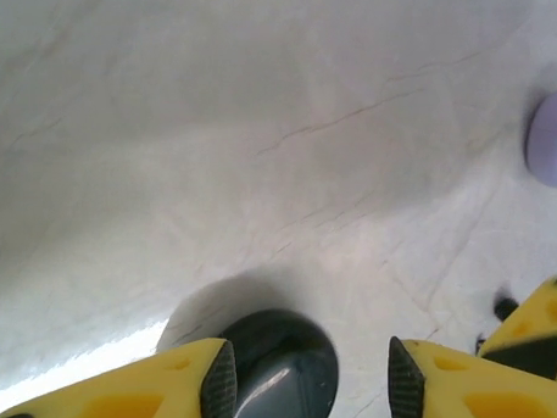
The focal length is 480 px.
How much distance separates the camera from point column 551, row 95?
21.7 cm.
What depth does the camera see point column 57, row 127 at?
10.3 cm.
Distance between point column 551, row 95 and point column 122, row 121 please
20.0 cm.
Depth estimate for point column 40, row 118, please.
10.1 cm.
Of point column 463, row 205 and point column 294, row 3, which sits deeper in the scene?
Point column 463, row 205.
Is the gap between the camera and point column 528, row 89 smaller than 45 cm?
Yes.
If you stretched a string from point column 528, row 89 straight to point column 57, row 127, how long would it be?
20.2 cm.
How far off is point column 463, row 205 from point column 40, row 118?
16.7 cm.
